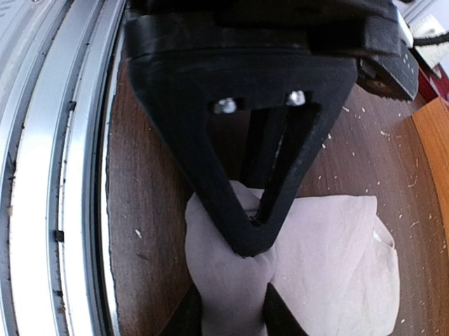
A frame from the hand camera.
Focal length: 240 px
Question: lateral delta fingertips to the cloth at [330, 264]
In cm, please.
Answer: Should be 5.4cm right.

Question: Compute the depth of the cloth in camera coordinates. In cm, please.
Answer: Somewhere near 11.5cm.

